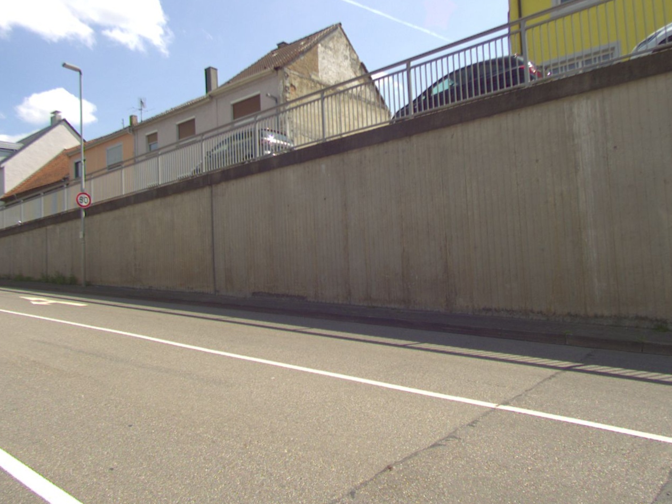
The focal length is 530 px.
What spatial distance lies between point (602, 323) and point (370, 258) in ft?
15.6

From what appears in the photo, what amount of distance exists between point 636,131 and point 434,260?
4064 mm

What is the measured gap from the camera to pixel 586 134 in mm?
8811

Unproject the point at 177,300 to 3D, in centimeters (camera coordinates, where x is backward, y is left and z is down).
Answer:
(-1558, 465, 139)

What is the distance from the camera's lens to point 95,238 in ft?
65.6

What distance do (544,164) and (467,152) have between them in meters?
1.50

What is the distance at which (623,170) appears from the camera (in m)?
8.44

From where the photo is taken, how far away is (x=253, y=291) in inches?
557

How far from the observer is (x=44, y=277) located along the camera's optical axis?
23.1 meters

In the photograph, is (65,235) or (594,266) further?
(65,235)

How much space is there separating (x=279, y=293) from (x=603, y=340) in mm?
7800

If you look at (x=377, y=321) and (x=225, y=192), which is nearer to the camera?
(x=377, y=321)

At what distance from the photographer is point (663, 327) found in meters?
8.09

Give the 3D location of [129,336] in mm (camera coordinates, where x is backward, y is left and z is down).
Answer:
(-9745, 3798, 1506)

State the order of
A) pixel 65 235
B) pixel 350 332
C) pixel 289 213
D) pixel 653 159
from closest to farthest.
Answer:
pixel 653 159 < pixel 350 332 < pixel 289 213 < pixel 65 235

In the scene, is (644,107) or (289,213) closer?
(644,107)

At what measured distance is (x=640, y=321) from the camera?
8291mm

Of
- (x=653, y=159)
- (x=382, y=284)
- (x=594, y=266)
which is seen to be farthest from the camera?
(x=382, y=284)

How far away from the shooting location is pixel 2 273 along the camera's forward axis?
87.0 feet

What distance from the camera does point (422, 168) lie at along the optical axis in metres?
10.9

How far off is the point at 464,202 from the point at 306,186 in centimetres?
420

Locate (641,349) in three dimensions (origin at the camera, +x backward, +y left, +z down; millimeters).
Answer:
(-7338, -4161, 1281)

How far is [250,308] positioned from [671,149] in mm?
9226
